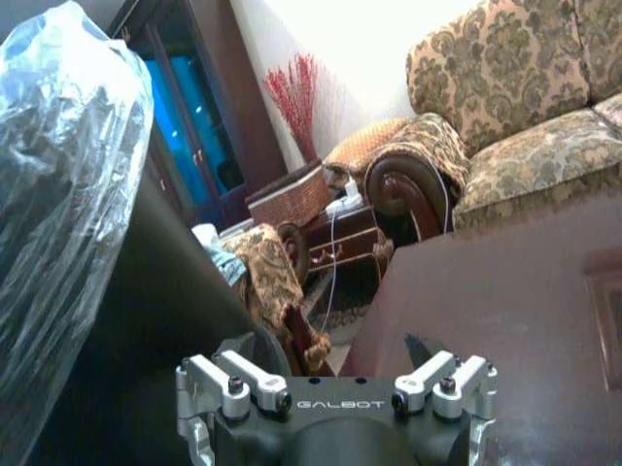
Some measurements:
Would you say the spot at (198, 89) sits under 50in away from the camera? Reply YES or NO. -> NO.
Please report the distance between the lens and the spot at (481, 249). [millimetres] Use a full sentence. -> The range from the camera to the spot at (481, 249) is 725mm.
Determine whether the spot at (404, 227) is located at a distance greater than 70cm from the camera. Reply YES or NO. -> YES.
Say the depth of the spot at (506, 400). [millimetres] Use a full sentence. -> From where the picture was taken, the spot at (506, 400) is about 395mm away.
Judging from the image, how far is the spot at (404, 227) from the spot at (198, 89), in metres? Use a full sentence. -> The Euclidean distance from the spot at (404, 227) to the spot at (198, 89) measures 1.834m.
